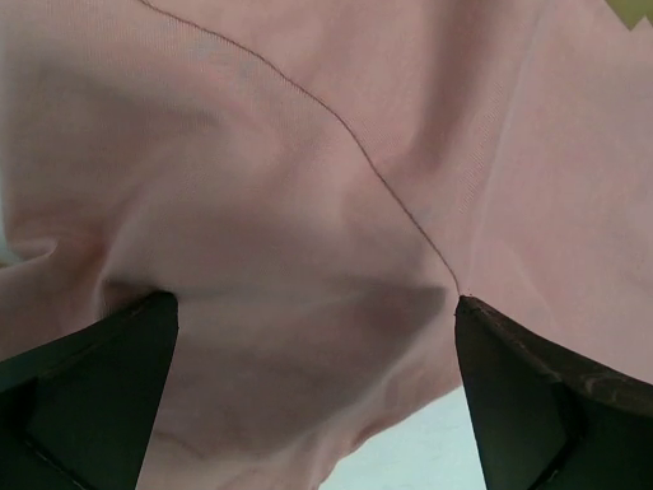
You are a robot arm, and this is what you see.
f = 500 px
Input: How far is the spot at pixel (228, 176) from where the picture was taken?
(a) 14.3 centimeters
(b) 22.0 centimeters
Output: (a)
Input: Which is at less depth: the spot at pixel (493, 97) or the spot at pixel (237, 466)?
(a) the spot at pixel (237, 466)
(b) the spot at pixel (493, 97)
Output: (b)
Input: So how far is the spot at pixel (379, 65) from the spot at pixel (570, 256)?
(a) 23.0 centimeters
(b) 3.0 centimeters
(c) 5.9 centimeters
(d) 11.6 centimeters
Output: (d)
Input: Is the spot at pixel (379, 65) nearer the camera than the spot at pixel (602, 91), or is it the reverse?
(a) the spot at pixel (379, 65)
(b) the spot at pixel (602, 91)
Output: (a)
Input: Identify the one closer to the camera: the spot at pixel (570, 256) or the spot at pixel (369, 92).
(a) the spot at pixel (369, 92)
(b) the spot at pixel (570, 256)
Output: (a)
Input: Next, the distance between the spot at pixel (237, 466) and the spot at pixel (602, 91).
(a) 19.4 centimeters
(b) 10.4 centimeters
Output: (a)
